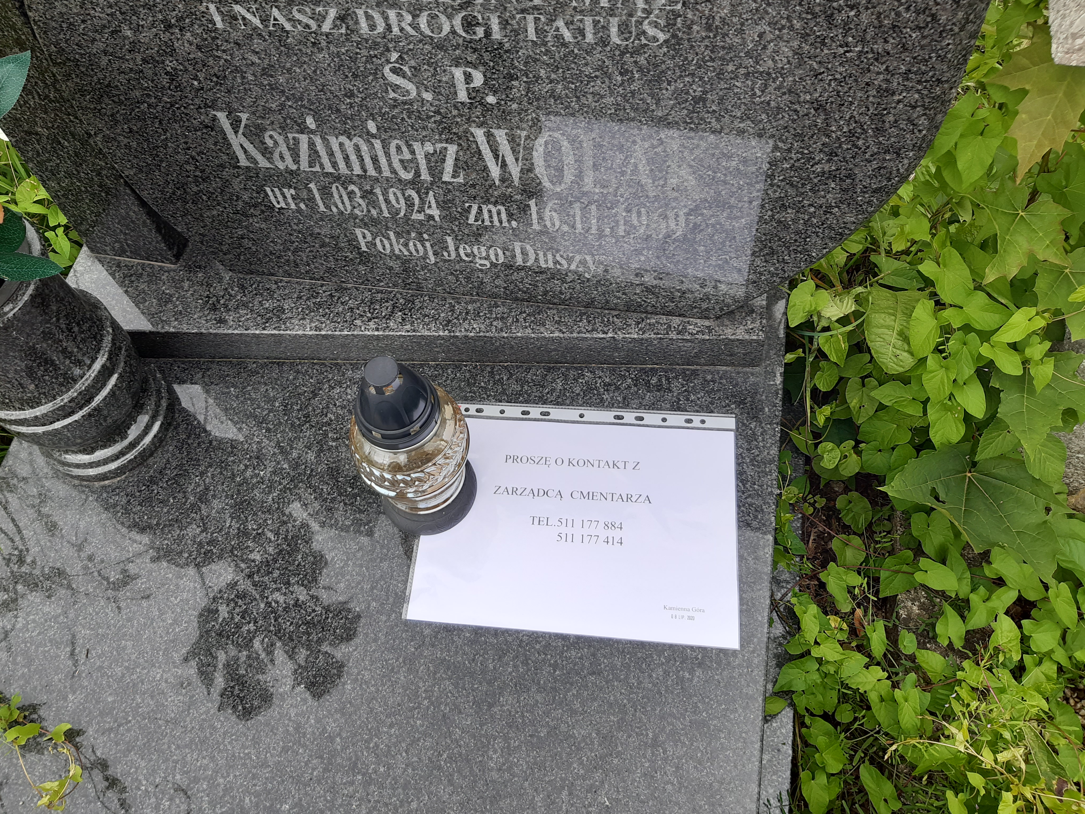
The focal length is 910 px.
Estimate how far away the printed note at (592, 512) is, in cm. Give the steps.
Opposite edges: (417, 544), (736, 542)
True size ≈ 30.6 cm
Size in the image = sqrt((736 - 417)^2 + (544 - 542)^2) = 319 px
Depth = focal length * true size / size in the image = 910 * 30.6 / 319 = 87.3 cm
